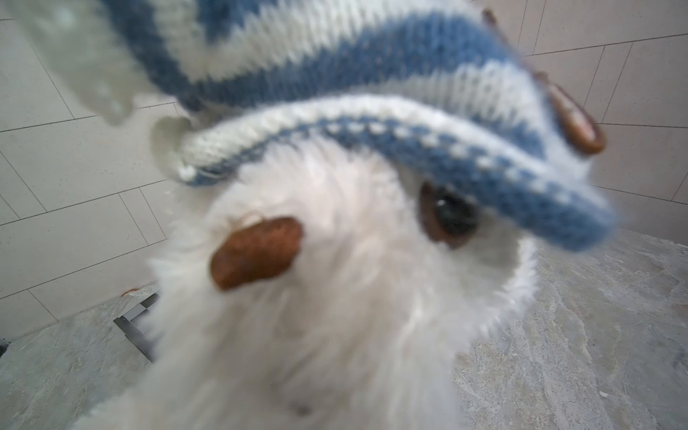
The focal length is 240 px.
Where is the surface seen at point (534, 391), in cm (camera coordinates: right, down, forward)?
(23.6, 17.6, 27.9)

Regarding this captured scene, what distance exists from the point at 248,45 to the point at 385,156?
1.36 inches

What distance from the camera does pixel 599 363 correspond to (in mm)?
294

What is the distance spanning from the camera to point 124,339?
427mm

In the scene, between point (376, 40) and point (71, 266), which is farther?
point (71, 266)

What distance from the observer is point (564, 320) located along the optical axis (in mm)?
344

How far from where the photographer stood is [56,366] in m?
0.40

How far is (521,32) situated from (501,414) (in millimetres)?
749

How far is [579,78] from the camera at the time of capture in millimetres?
519

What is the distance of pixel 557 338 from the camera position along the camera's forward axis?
0.33 m

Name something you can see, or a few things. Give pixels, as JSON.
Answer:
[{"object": "brown nose", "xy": [256, 253]}]

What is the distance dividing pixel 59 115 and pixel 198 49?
23.38 inches

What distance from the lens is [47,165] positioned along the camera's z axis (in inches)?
16.94

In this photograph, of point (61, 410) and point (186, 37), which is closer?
point (186, 37)

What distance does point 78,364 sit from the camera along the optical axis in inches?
15.64

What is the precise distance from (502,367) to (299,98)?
1.272ft

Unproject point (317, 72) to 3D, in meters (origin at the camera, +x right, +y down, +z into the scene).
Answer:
(-0.003, -0.029, 0.048)

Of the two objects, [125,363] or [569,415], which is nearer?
[569,415]
